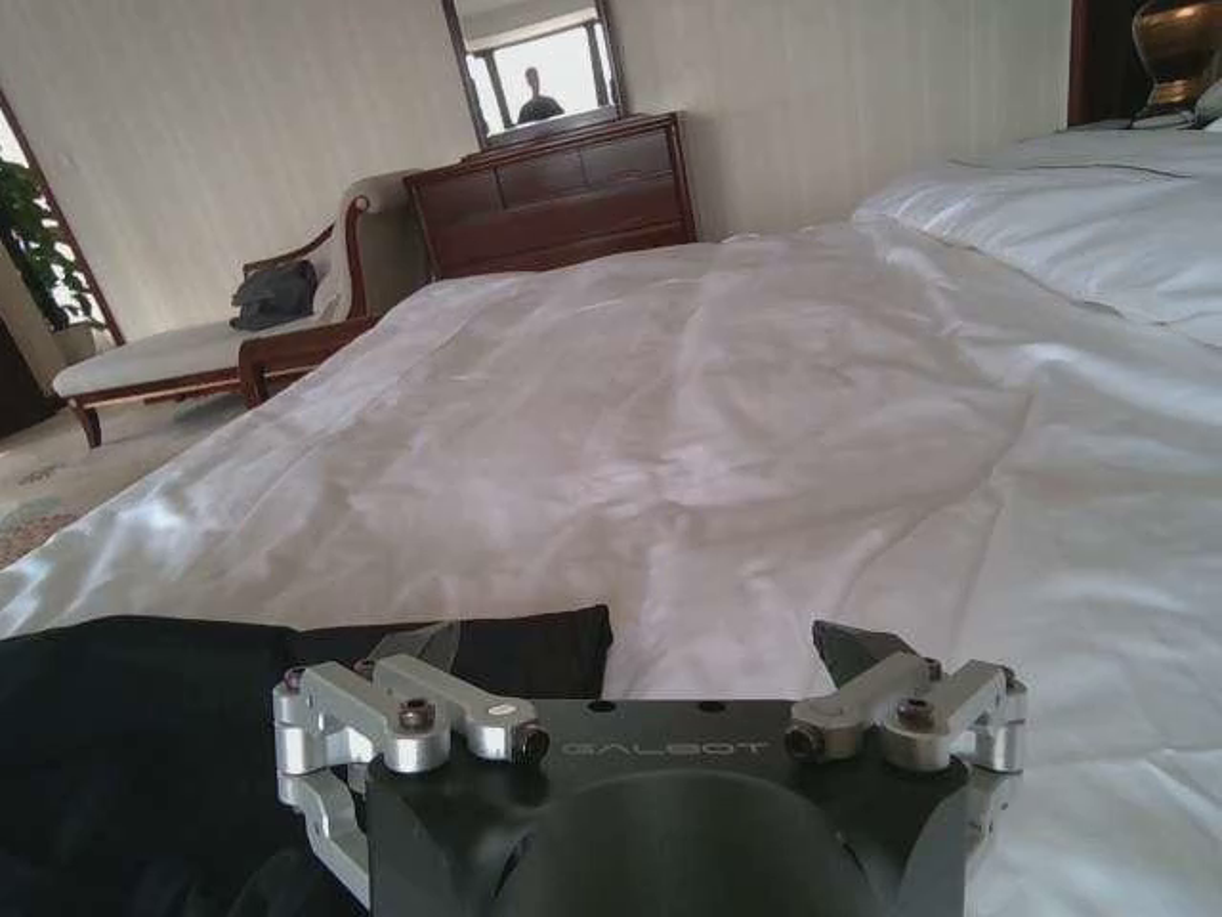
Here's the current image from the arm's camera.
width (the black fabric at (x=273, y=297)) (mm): 241
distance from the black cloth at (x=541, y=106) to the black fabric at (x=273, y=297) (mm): 1478
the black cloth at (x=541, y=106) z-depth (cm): 332.7
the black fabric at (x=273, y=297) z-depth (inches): 132.5
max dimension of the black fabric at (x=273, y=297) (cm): 38.5
